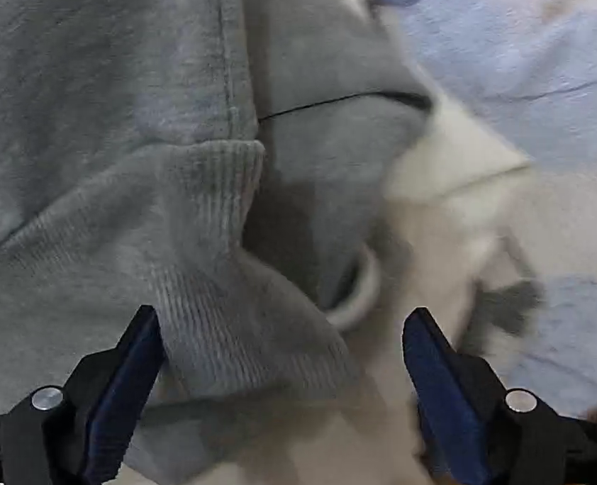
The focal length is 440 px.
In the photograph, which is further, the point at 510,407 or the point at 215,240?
the point at 215,240

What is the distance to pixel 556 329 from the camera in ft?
0.67

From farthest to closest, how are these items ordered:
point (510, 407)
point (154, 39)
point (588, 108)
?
point (588, 108) > point (154, 39) > point (510, 407)

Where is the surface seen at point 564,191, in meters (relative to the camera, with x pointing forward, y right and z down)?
(0.201, 0.142, -0.025)

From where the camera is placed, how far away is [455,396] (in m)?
0.08

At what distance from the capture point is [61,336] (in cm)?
11.6

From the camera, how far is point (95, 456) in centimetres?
6.5

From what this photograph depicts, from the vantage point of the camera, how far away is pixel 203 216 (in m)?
0.10

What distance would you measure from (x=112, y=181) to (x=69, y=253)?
2.6cm

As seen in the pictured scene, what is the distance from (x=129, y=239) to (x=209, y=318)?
0.03m

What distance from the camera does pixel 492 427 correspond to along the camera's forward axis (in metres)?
0.07

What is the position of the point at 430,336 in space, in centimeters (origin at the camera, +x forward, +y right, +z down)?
(10.1, 3.2, 2.3)

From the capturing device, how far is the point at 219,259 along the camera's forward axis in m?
0.10

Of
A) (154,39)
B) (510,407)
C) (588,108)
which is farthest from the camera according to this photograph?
(588,108)

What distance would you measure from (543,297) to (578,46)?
0.474 ft

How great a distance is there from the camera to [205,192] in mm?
100

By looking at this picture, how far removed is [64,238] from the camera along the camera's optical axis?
0.11 metres

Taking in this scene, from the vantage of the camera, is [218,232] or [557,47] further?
[557,47]

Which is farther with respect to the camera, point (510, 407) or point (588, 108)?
point (588, 108)

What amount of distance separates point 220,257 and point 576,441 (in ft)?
0.29

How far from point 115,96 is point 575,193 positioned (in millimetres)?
219

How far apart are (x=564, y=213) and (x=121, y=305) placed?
21.2cm

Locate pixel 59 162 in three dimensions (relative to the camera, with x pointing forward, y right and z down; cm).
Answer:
(10.6, -6.6, -2.1)
